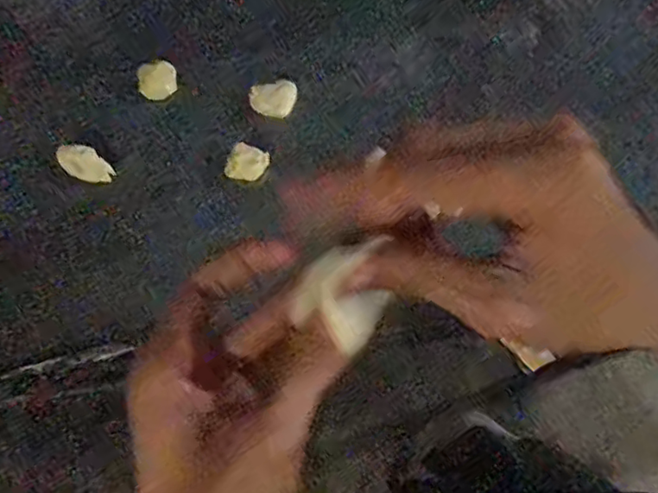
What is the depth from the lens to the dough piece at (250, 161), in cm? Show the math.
Edges: (227, 155), (266, 170)
Real span parallel to the image plane: about 4.4 cm
Span in the image = sqrt((266 - 227)^2 + (170 - 155)^2) = 42 px
Focal length: about 600 px
Distance from the camera = focal length * real span / span in the image = 600 * 4.4 / 42 = 62.9 cm
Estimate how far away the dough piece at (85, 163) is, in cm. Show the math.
Edges: (57, 149), (114, 177)
Real span parallel to the image plane: about 6.8 cm
Span in the image = sqrt((114 - 57)^2 + (177 - 149)^2) = 64 px
Distance from the camera = focal length * real span / span in the image = 600 * 6.8 / 64 = 63.8 cm
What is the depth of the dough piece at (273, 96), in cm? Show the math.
Edges: (248, 98), (297, 98)
Real span parallel to the image plane: about 5.4 cm
Span in the image = 297 - 248 = 49 px
Distance from the camera = focal length * real span / span in the image = 600 * 5.4 / 49 = 66.1 cm
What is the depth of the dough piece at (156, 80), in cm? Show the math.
Edges: (136, 75), (177, 75)
Real span parallel to the image plane: about 4.6 cm
Span in the image = 177 - 136 = 41 px
Distance from the camera = focal length * real span / span in the image = 600 * 4.6 / 41 = 67.3 cm
